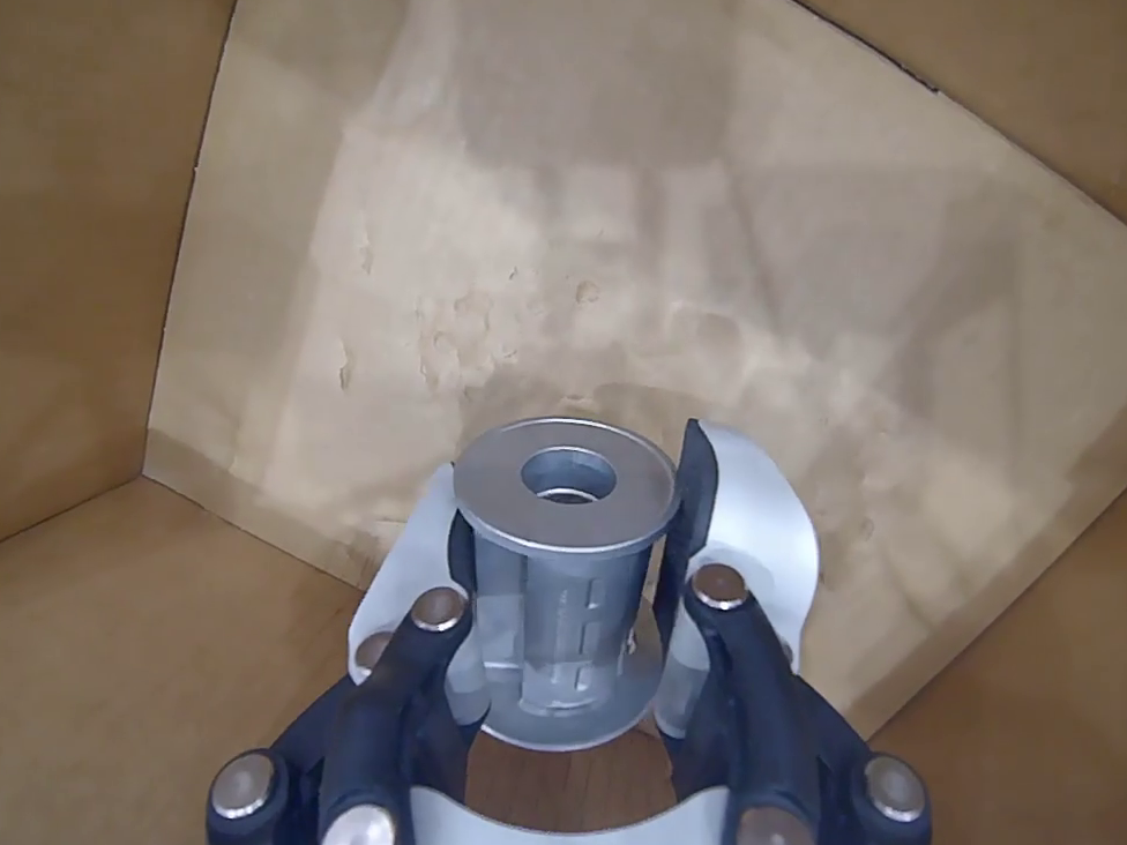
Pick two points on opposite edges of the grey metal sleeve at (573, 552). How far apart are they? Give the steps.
Real size: about 6.8 cm
Edges: (555, 418), (599, 741)
Size in the image = sqrt((599 - 555)^2 + (741 - 418)^2) = 326 px
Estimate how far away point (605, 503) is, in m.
0.107
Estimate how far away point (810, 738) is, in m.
0.069
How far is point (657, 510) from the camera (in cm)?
10.7
